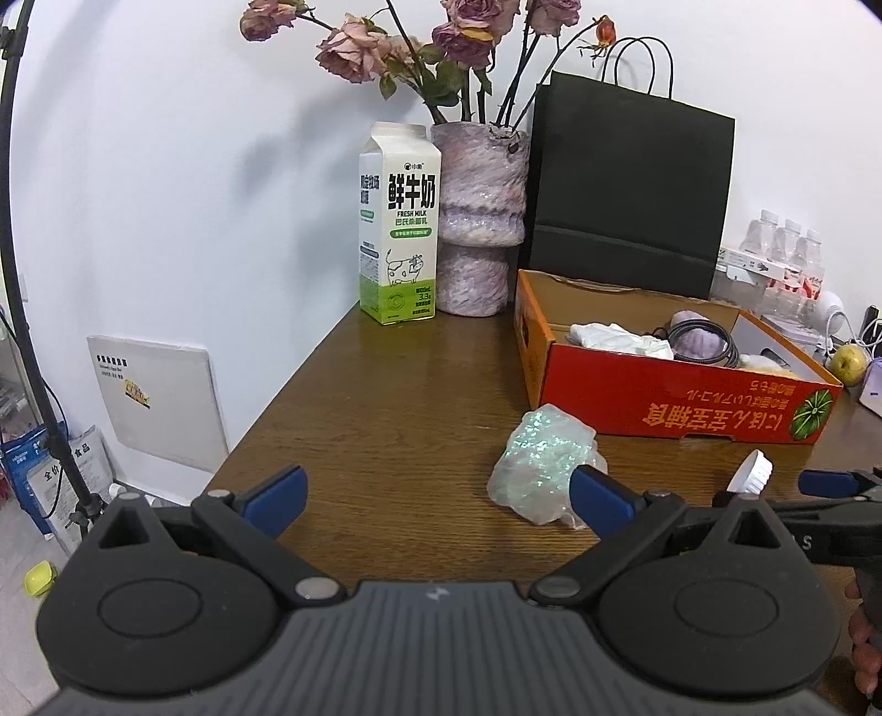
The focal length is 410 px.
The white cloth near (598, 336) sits 35 centimeters from the camera.
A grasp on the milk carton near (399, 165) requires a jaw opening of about 9 centimeters.
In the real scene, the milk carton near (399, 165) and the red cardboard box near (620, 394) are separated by 31 centimeters, point to point.
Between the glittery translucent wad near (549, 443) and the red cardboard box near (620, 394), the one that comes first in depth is the glittery translucent wad.
